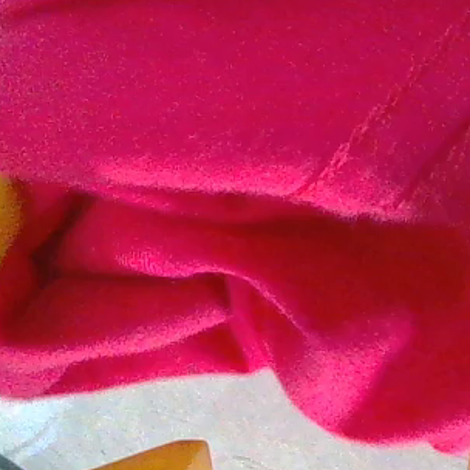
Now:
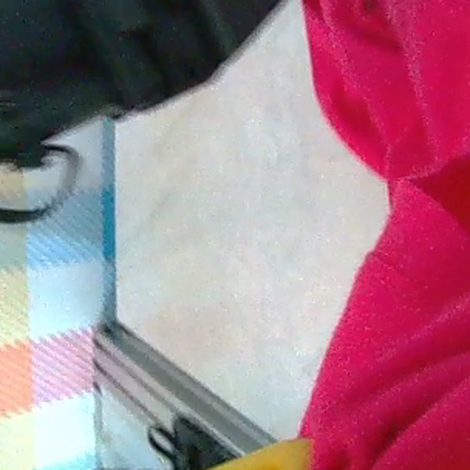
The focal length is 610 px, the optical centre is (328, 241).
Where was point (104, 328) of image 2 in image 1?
out of view
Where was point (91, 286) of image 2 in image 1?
out of view
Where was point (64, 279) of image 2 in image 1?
out of view
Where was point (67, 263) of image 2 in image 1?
out of view
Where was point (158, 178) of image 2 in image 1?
out of view
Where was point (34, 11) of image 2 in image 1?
moved
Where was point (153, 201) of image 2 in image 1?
out of view
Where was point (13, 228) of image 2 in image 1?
out of view
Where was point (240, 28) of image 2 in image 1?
moved
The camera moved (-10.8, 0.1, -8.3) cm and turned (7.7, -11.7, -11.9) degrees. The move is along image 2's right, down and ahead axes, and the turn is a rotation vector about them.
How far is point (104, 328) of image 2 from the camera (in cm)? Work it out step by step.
Match in image 1: out of view, so can't triangulate
Depth ~ 74.4 cm
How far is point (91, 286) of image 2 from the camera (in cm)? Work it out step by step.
Match in image 1: out of view, so can't triangulate
Depth ~ 73.2 cm
